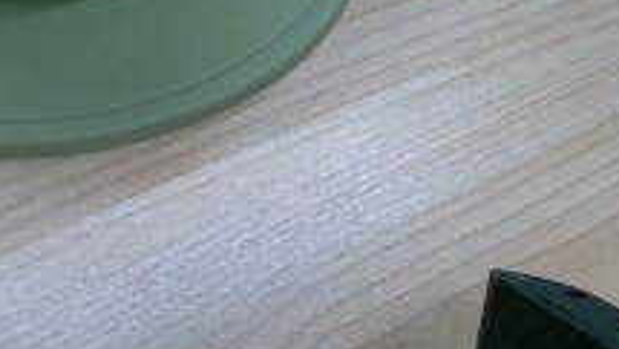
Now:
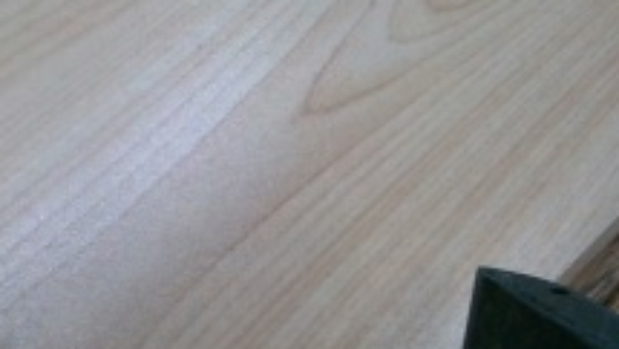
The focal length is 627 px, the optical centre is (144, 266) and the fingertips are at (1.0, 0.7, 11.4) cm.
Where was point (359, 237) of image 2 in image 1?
out of view
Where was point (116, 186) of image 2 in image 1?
[605, 189]
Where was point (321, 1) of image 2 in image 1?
out of view
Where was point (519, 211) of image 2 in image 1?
out of view
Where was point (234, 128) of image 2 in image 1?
out of view
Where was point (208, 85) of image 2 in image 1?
out of view
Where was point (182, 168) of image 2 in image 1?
out of view
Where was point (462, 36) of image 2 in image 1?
out of view
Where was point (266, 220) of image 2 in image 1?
out of view
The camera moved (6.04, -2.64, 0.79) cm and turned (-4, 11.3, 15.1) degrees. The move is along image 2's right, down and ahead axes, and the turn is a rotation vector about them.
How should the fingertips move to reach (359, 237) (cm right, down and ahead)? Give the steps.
Same point in image 1: out of view, so can't triangulate
Depth ≈ 12.0 cm
Right of the camera = (x − centre x) × depth / focal length = (359 − 144) × 12.0 / 627 = 4.1 cm
Down from the camera = (y − centre y) × depth / focal length = (237 − 266) × 12.0 / 627 = -0.6 cm
From the fingertips = (right, down, depth) − fingertips = (4.1, -0.6, 12.0) − (1.0, 0.7, 11.4) = (3.1, -1.3, 0.6) cm
Between the fingers? maybe
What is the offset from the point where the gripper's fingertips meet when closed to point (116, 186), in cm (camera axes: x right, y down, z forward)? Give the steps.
Same point in image 1: (605, 189)
Lens distortion: small
Corrected for the turn = (605, 189) rotated by (4, -11.3, -15.1) degrees = (407, 63)
Parallax in x = 407 − 116 = 291 px
Pixels from centre = 407 − 144 = 263 px
Depth = (focal length × move right − pixels from centre × move ahead) / parallax = (627 × 6.04 − 263 × 0.79) / 291 = (3787.08 − 207.77) / 291 = 3579.31 / 291 = 12.3 cm
Right of the camera = (x − centre x) × depth / focal length = (116 − 144) × 12.3 / 627 = -0.5 cm
Down from the camera = (y − centre y) × depth / focal length = (186 − 266) × 12.3 / 627 = -1.6 cm
From the fingertips = (right, down, depth) − fingertips = (-0.5, -1.6, 12.3) − (1.0, 0.7, 11.4) = (-1.5, -2.3, 0.9) cm
Between the fingers? no
